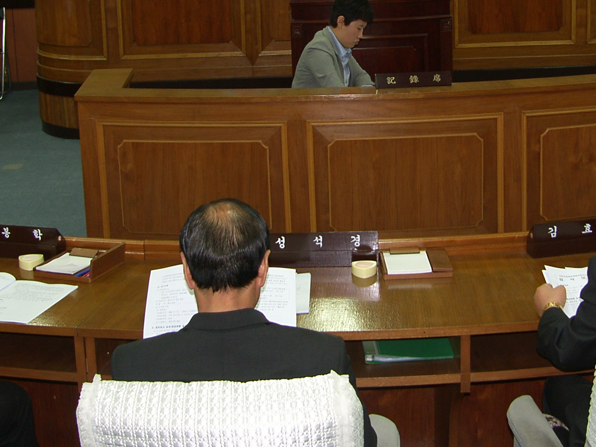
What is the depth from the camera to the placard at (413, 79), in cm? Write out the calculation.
Edges: (374, 81), (452, 78)
Physical span parallel to the image plane ≈ 39.2 cm
Span in pixels = √((452 − 374)² + (81 − 78)²) = 78 px
Focal length ≈ 1050 px
Depth = focal length × physical span / span in pixels = 1050 × 39.2 / 78 = 527.7 cm
